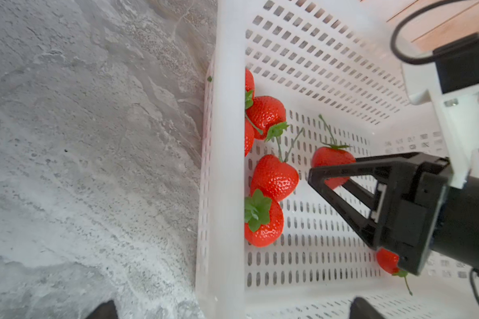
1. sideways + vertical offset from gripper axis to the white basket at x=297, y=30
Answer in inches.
right by 2.2, up by 2.9
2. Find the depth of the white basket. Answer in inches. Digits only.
9.0
